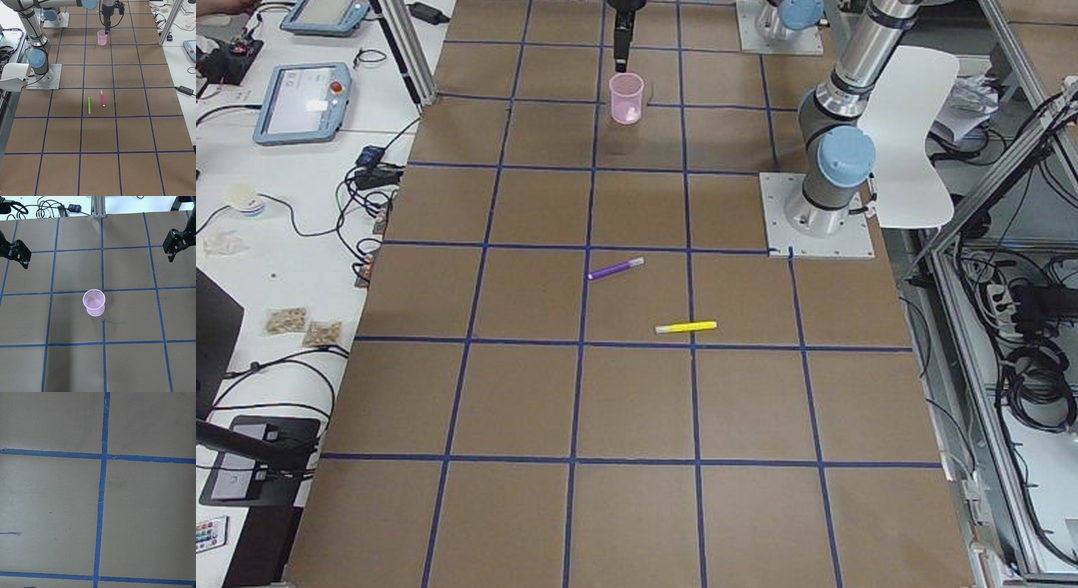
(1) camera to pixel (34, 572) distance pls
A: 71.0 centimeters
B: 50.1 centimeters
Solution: B
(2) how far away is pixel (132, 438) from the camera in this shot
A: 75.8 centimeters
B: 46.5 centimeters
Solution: B
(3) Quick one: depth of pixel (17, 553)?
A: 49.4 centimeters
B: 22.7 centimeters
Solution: A
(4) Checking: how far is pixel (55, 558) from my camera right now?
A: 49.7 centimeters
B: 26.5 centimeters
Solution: A
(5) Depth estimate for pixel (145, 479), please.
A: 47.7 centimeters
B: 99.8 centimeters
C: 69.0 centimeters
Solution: A
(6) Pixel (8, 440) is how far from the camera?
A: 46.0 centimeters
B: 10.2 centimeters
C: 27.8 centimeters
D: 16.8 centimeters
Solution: A
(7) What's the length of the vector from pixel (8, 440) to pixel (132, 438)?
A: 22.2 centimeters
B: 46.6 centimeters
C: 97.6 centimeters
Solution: A
